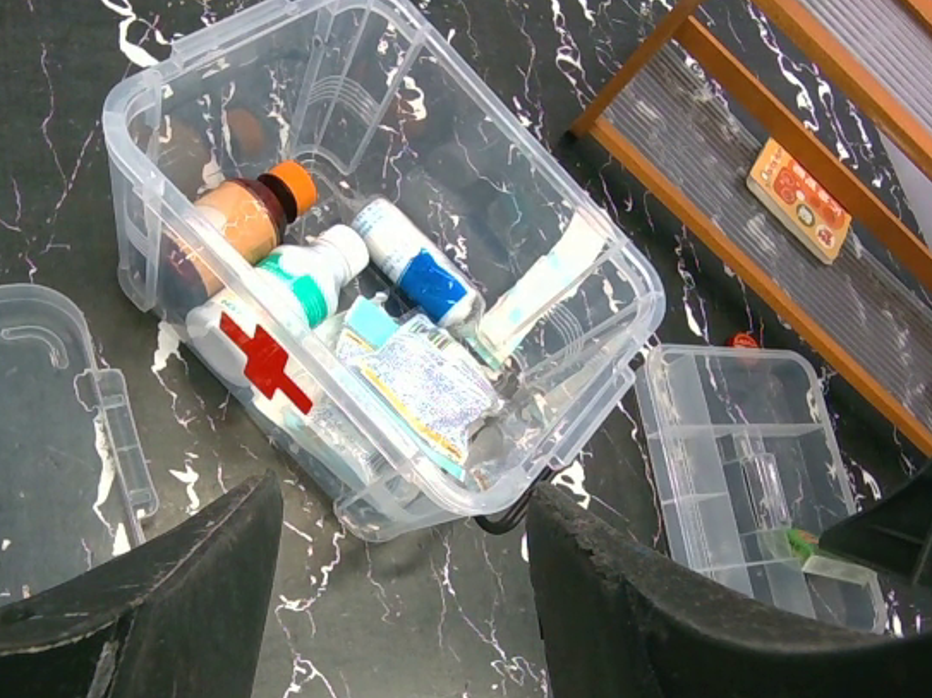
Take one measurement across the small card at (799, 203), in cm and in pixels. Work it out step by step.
Physical size ≈ 10.7 cm
Endpoints: (756, 158), (842, 247)
Size in pixels = √((842 - 756)² + (247 - 158)²) = 124 px
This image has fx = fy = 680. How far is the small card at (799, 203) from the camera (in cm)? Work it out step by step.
Depth = focal length × physical size / size in pixels = 680 × 10.7 / 124 = 58.7 cm
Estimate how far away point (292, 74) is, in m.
0.331
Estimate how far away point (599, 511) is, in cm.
41.5
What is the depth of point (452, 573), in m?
0.367
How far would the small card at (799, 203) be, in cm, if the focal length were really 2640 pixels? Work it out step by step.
Depth = focal length × physical size / size in pixels = 2640 × 10.7 / 124 = 227.8 cm
